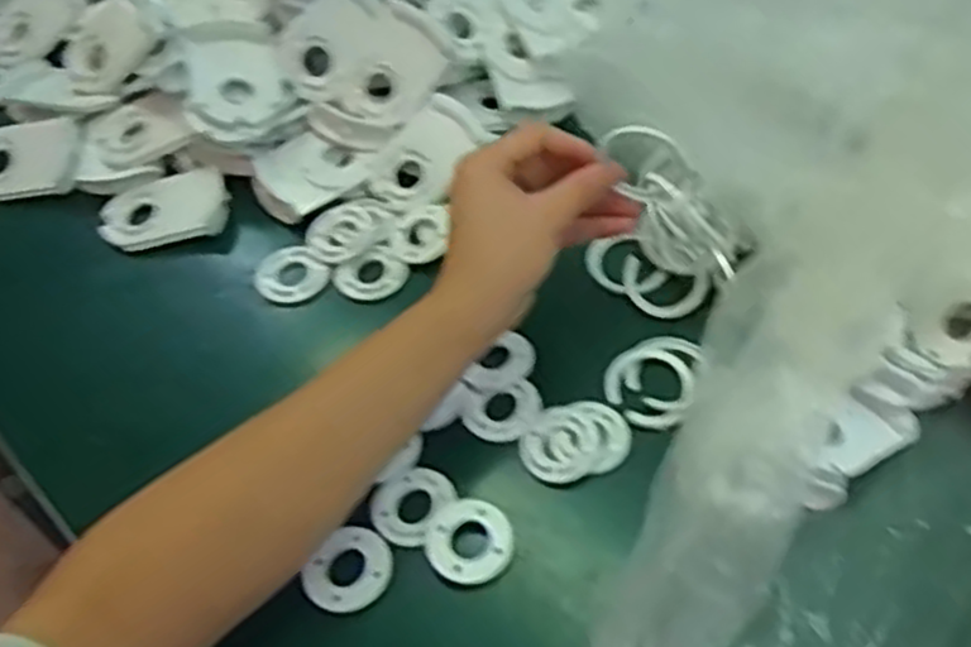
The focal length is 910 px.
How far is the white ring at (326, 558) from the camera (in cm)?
47.4
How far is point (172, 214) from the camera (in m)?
0.612
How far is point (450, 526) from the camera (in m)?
0.481
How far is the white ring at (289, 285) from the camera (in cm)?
59.4
